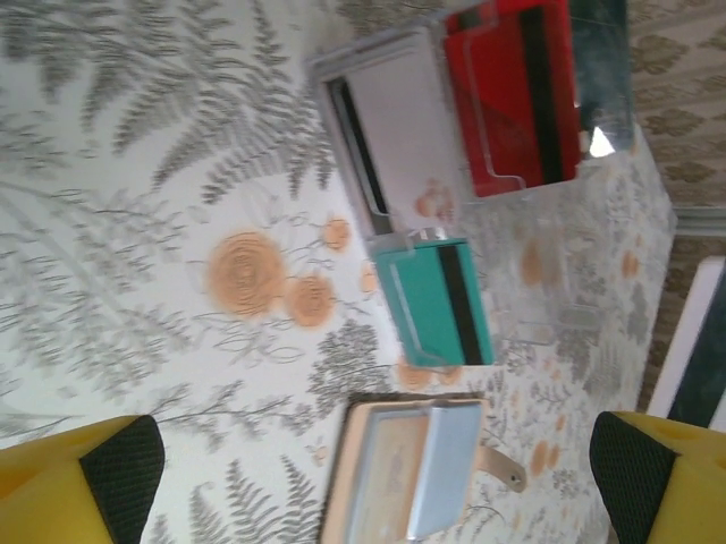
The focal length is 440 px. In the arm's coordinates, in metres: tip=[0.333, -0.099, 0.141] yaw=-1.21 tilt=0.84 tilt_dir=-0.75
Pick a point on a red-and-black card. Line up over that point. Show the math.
Red-and-black card: pixel (516, 96)
Where the gripper would land: (157, 333)
Gap right in the image ≈ 0.151 m
Gap up in the image ≈ 0.106 m
Image right, in the arm's axes = (cos(yaw), sin(yaw)) = (cos(-1.21), sin(-1.21)) = (0.353, -0.936)
Image up, in the arm's axes = (-sin(yaw), cos(yaw)) = (0.936, 0.353)
Move = gap right * image right + gap up * image up = 0.151 * (0.353, -0.936) + 0.106 * (0.936, 0.353) = (0.153, -0.104) m
New position = tip + move = (0.333, -0.099) + (0.153, -0.104) = (0.486, -0.203) m
Length of the move = sqrt(0.153^2 + (-0.104)^2) = 0.185 m
Already lined up (within 0.02 m)? 0.185 >= 0.02, so no
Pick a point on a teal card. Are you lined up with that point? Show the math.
Teal card: pixel (431, 300)
Where the gripper would land: (157, 333)
Gap right in the image ≈ 0.146 m
Gap up in the image ≈ -0.003 m
Image right, in the arm's axes = (cos(yaw), sin(yaw)) = (cos(-1.21), sin(-1.21)) = (0.353, -0.936)
Image up, in the arm's axes = (-sin(yaw), cos(yaw)) = (0.936, 0.353)
Move = gap right * image right + gap up * image up = 0.146 * (0.353, -0.936) + (-0.003) * (0.936, 0.353) = (0.049, -0.138) m
New position = tip + move = (0.333, -0.099) + (0.049, -0.138) = (0.382, -0.237) m
Length of the move = sqrt(0.049^2 + (-0.138)^2) = 0.146 m
Lined up (within 0.02 m)? 0.146 >= 0.02, so no
